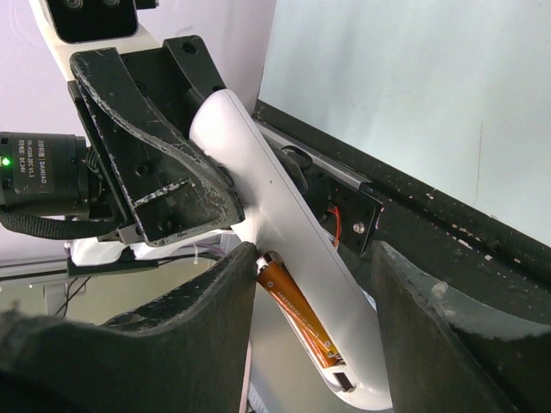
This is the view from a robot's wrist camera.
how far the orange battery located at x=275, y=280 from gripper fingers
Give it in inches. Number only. 0.8
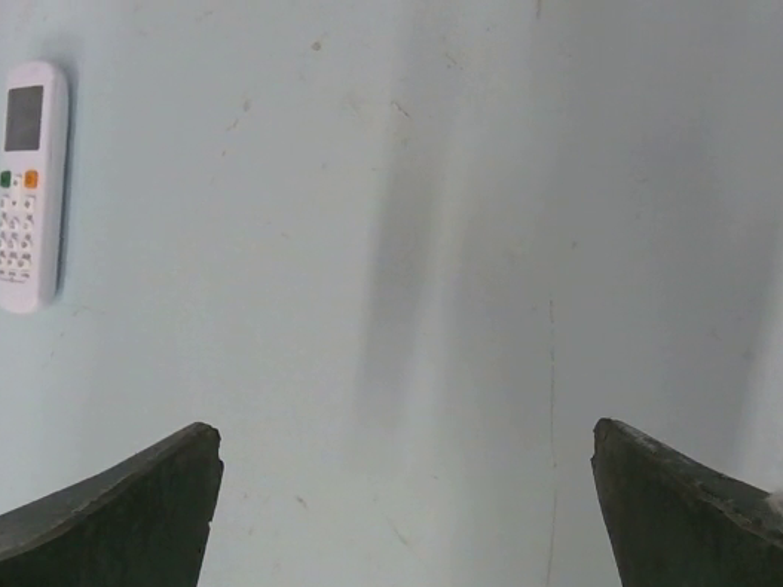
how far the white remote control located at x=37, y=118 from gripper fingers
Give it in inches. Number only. 13.1
